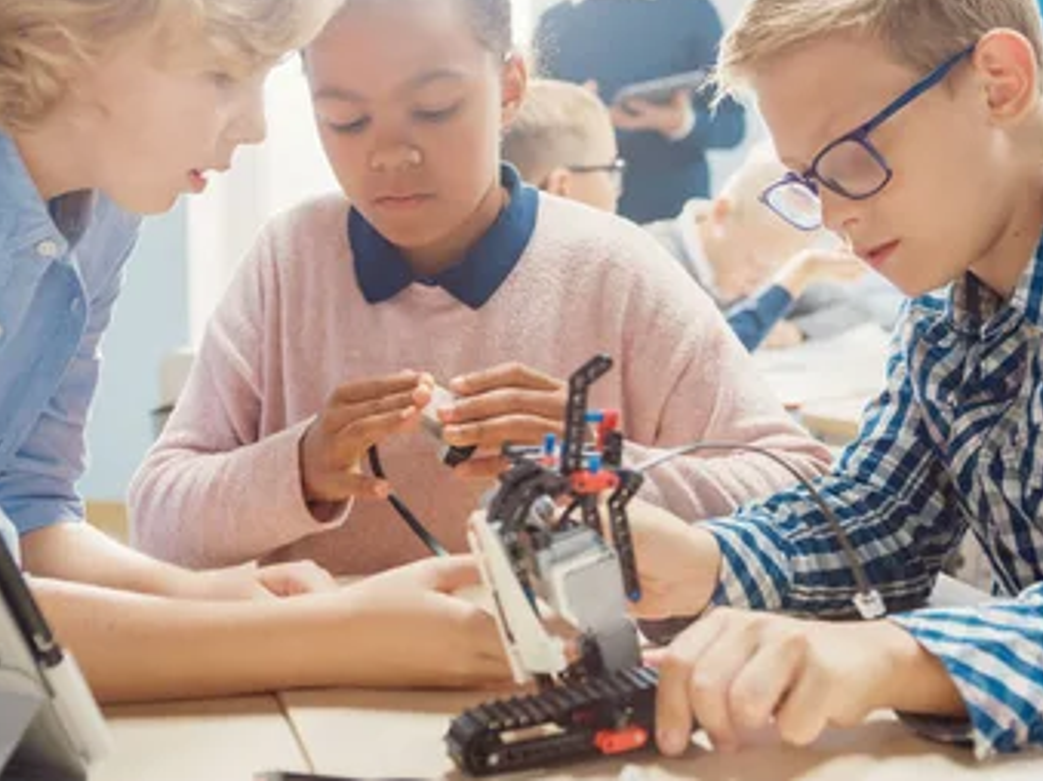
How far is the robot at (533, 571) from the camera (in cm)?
92.7
